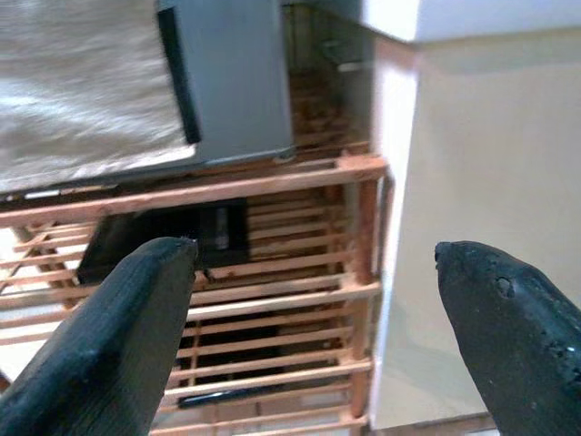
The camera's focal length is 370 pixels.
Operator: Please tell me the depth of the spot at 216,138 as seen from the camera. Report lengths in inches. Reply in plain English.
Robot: 15.0 in or so.
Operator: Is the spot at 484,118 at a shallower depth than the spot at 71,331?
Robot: No
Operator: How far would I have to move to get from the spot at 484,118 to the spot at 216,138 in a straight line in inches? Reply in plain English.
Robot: ~10.4 in
